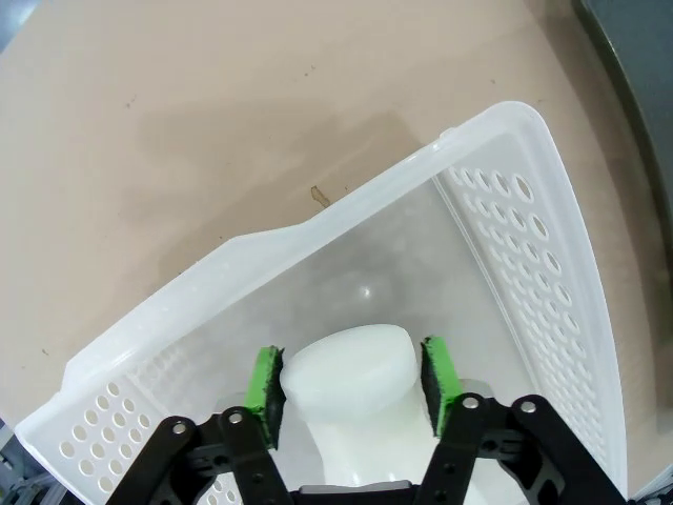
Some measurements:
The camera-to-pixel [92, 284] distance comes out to 16.4 cm.
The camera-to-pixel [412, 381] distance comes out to 13.1 cm.
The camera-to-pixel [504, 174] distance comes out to 9.4 cm.
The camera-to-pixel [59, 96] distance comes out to 13.4 cm.
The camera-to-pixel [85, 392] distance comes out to 9.8 cm.
